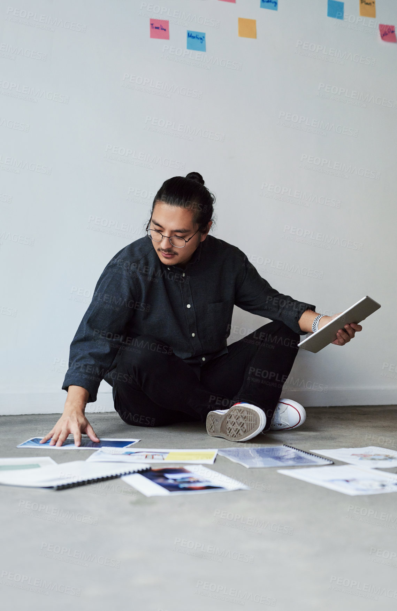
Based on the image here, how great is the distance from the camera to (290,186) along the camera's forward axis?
2377 mm

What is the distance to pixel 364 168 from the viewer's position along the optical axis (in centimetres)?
251

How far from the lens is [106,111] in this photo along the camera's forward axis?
207 cm

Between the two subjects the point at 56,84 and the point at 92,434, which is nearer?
the point at 92,434

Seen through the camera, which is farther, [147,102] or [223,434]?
[147,102]

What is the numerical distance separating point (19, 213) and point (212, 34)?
1170 mm

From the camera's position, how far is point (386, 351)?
2.55 m

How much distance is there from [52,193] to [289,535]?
164cm

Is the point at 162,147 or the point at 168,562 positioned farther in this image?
the point at 162,147

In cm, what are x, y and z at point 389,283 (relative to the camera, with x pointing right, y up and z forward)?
(97, 11, 255)

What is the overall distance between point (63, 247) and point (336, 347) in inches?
53.6

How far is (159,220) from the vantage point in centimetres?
144

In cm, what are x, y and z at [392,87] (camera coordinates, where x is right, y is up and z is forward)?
(100, 112, 257)

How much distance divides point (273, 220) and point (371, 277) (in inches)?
24.0

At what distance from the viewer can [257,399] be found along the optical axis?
1.46 m

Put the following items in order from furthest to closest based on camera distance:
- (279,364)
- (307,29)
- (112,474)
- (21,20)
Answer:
(307,29) → (21,20) → (279,364) → (112,474)

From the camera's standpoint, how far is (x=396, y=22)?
2.57 meters

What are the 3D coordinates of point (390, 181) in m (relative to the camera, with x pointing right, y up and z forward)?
(0.98, 0.64, 2.56)

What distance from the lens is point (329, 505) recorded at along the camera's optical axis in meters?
0.91

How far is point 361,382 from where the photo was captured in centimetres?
252

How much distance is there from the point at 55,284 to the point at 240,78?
1253 mm

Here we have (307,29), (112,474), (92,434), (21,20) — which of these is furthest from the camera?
(307,29)

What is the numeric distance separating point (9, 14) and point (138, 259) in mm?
1187
